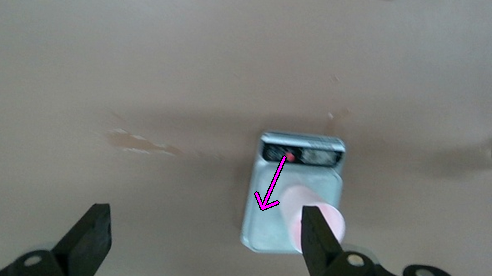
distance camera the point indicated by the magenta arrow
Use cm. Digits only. 51.6
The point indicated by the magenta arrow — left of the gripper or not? no
